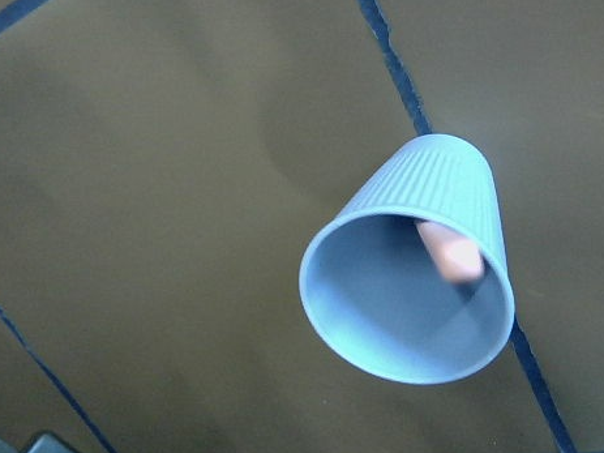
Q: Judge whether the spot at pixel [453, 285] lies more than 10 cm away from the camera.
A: yes
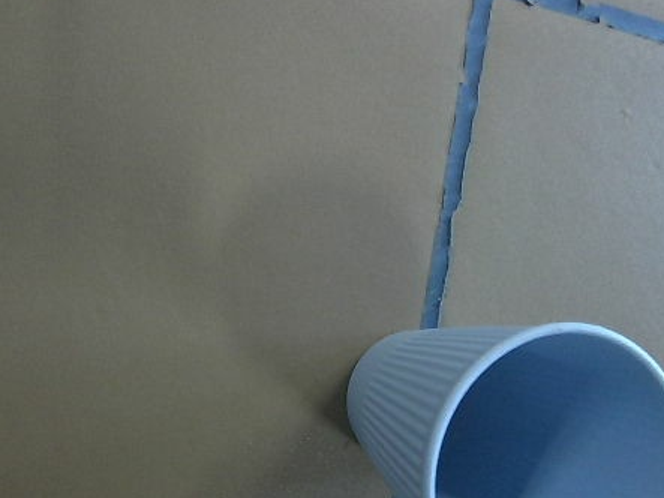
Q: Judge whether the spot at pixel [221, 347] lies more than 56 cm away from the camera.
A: no
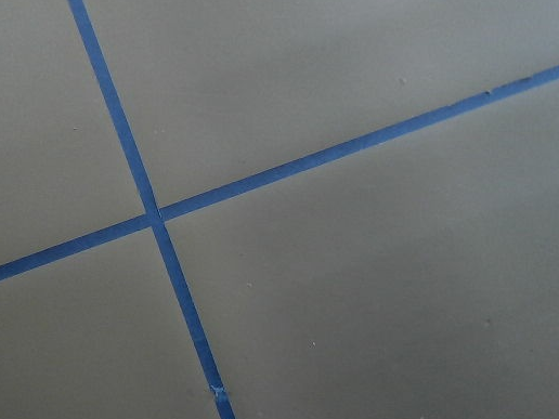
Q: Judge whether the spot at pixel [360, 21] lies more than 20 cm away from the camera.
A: yes
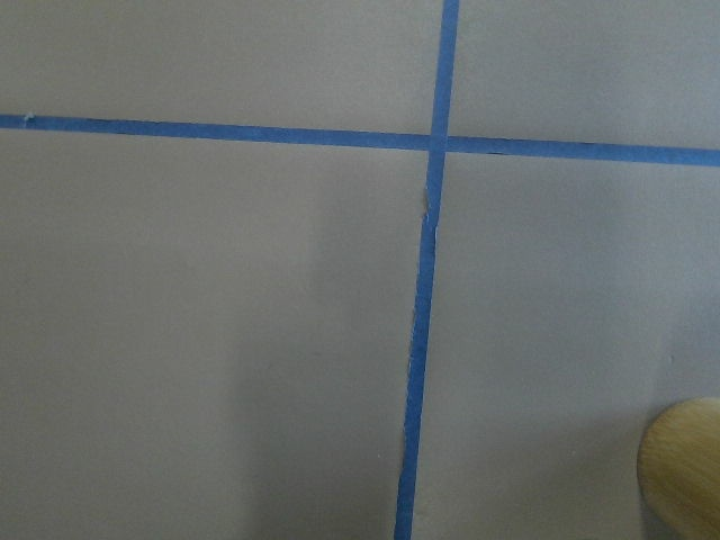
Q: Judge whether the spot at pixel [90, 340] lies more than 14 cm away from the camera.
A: yes
